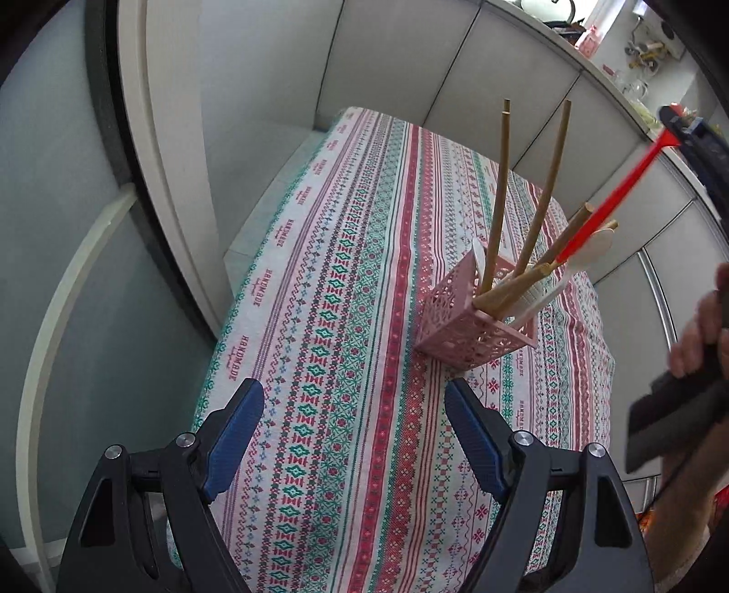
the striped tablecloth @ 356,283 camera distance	29.0 centimetres.
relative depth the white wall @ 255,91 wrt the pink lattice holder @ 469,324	20.2 centimetres.
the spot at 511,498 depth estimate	4.9 centimetres.
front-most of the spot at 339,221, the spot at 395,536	The spot at 395,536.
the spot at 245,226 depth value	69.1 centimetres.
